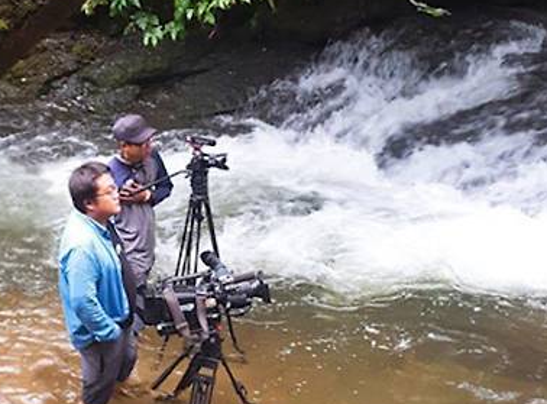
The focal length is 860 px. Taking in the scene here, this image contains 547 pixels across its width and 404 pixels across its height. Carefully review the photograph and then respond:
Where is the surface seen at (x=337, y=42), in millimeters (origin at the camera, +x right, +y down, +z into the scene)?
(895, -2228, 12071)

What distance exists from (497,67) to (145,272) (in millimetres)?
7272

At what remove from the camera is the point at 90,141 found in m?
10.8

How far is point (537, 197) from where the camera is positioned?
864cm

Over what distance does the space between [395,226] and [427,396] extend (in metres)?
3.11

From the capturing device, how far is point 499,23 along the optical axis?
38.1ft

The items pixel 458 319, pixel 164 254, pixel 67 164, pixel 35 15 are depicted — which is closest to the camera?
pixel 35 15

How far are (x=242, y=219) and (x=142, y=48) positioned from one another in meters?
4.60

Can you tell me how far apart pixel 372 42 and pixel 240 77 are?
1864mm

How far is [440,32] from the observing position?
11740 millimetres

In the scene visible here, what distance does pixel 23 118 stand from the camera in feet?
37.1

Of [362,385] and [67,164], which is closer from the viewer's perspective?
[362,385]

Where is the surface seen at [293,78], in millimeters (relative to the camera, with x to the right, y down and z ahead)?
(267, -1703, 11908)

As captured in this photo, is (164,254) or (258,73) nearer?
(164,254)

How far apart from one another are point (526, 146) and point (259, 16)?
4.46m

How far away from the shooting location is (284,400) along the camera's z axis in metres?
5.17

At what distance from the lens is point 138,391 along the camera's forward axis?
515cm

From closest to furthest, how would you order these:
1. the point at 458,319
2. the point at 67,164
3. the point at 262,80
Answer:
the point at 458,319 < the point at 67,164 < the point at 262,80

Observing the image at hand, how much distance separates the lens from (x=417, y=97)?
438 inches

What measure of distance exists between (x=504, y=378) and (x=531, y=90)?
5690mm

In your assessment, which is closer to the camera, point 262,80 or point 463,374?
point 463,374

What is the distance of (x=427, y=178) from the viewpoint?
9675 mm

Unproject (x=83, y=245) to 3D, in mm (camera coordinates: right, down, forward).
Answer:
(-940, 215, 4194)
